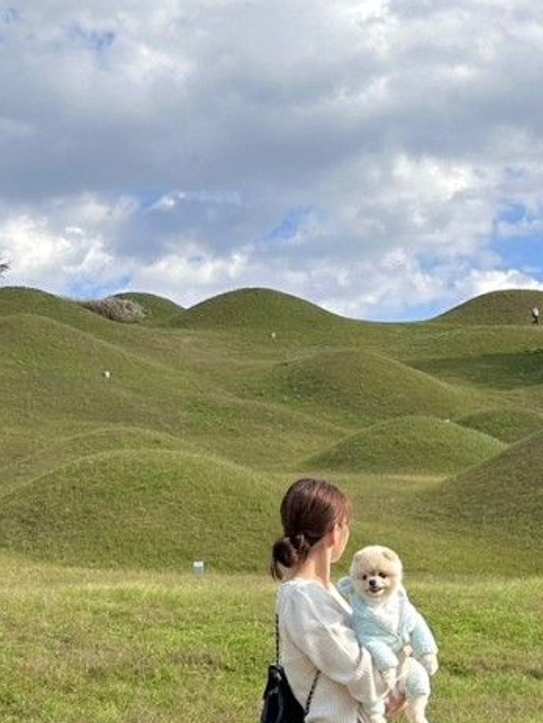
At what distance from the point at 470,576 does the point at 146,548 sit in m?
9.58

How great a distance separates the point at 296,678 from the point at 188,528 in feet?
109

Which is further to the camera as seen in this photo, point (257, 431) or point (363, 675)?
point (257, 431)

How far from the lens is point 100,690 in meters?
15.8

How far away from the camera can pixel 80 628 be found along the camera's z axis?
1845cm

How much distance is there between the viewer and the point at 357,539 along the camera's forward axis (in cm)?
3845

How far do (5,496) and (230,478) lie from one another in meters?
7.73

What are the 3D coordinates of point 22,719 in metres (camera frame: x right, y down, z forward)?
(-2.93, 4.24, 14.62)

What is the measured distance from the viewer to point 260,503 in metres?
41.1

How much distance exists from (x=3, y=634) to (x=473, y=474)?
1341 inches

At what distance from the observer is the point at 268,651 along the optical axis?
17.7m

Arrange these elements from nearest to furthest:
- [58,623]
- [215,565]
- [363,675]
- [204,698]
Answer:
[363,675] → [204,698] → [58,623] → [215,565]

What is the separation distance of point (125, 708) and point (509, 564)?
78.6ft

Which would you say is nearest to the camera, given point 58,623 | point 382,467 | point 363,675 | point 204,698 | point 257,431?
point 363,675

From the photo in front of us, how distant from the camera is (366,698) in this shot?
5.18m

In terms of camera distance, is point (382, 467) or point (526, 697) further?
point (382, 467)

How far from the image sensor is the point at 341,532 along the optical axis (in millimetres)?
5445

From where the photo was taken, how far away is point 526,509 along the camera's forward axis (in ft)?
141

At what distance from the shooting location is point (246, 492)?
41881 millimetres

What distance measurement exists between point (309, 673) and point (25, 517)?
115 ft

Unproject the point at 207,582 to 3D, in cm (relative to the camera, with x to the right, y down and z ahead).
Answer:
(-145, 506, 2791)

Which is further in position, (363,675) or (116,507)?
(116,507)

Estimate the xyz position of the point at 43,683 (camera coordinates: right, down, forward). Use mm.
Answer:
(-2918, 4136, 15841)
